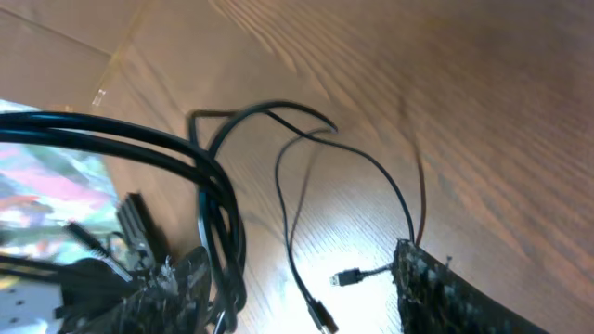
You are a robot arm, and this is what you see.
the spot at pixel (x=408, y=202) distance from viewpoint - 12.8 inches
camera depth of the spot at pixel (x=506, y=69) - 11.5 inches
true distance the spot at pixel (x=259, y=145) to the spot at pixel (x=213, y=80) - 6.9 inches
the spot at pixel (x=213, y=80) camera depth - 21.3 inches
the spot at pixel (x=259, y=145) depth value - 17.9 inches
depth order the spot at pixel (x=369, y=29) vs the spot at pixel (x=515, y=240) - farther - the spot at pixel (x=369, y=29)
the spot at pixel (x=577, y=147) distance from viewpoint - 10.0 inches
